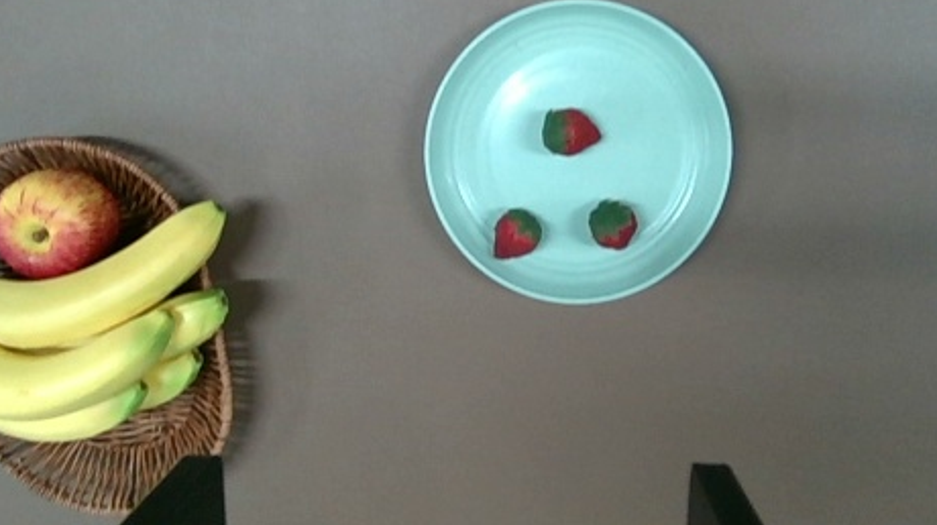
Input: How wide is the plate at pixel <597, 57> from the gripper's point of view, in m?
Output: 0.199 m.
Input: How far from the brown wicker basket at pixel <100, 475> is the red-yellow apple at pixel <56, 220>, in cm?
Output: 21.5 cm.
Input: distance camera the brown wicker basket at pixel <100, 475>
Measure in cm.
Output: 58.9 cm.
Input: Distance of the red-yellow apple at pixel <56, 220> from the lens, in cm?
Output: 49.6 cm.
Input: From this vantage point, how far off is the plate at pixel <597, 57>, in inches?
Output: 20.3 in.
